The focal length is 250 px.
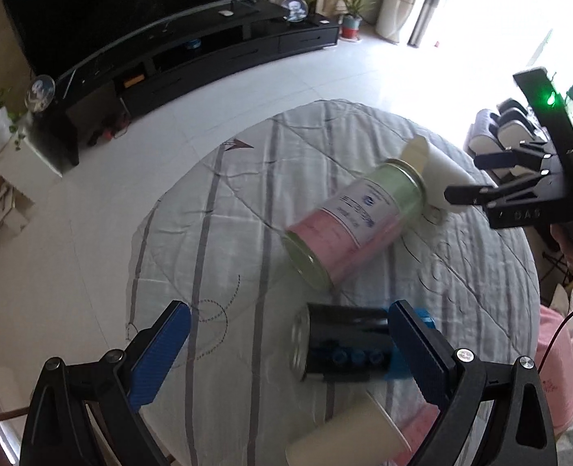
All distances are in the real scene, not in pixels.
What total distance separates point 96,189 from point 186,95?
751 mm

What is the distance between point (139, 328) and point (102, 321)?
0.951 meters

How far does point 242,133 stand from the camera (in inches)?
11.35

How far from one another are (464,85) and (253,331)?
2.668m

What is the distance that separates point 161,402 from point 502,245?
0.452m

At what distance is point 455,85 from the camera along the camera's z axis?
158.1 centimetres

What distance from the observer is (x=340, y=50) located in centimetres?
154.2

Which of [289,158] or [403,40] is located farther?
[403,40]

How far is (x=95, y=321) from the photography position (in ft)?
2.685

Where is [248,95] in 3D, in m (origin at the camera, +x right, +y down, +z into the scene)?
(-0.217, -0.782, 1.270)

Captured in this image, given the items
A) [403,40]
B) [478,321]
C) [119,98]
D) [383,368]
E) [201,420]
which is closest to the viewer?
[383,368]

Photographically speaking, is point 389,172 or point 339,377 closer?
point 339,377

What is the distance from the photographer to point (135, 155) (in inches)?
43.16

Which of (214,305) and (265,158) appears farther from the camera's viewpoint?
(265,158)

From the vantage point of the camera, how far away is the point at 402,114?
1.316m

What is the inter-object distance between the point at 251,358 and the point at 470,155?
1.744 metres

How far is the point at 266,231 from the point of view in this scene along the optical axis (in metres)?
0.242

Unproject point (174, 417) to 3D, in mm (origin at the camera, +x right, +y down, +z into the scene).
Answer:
(-105, 173, 171)

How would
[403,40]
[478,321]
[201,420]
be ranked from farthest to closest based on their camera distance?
[403,40] > [478,321] > [201,420]

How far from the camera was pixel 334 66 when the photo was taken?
56.75 inches

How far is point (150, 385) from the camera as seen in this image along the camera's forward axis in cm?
6.8

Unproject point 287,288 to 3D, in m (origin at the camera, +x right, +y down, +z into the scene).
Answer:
(0.001, 0.051, 0.225)

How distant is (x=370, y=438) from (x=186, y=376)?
0.538 feet
